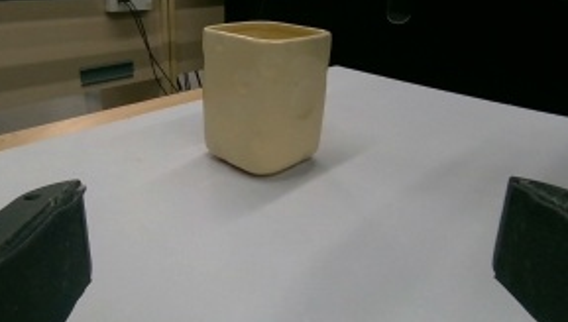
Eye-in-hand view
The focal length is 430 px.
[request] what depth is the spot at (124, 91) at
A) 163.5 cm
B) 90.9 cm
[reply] A
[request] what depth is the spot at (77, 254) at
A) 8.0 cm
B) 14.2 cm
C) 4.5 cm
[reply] A
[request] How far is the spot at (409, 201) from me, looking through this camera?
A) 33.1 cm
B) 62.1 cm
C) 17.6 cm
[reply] A
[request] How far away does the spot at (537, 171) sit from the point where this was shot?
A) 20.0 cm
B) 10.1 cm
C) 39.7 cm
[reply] C
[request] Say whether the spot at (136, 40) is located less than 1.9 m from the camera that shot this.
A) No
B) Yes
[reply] B
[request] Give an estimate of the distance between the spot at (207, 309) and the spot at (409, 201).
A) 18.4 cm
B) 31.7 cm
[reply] A
